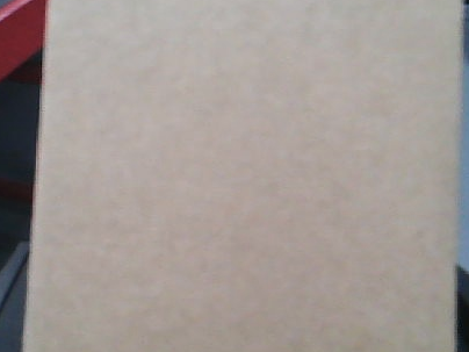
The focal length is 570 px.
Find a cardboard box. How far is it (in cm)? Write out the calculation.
Position in the image: (247, 152)
Edges: (38, 136), (458, 145)
Span in the image = √((458 - 38)² + (145 - 136)²) = 420 px
True span ≈ 5.4 cm
Distance from the camera = focal length × true span / span in the image = 570 × 5.4 / 420 = 7.3 cm
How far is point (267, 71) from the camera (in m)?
0.074
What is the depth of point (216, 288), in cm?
7.3
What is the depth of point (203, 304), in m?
0.073
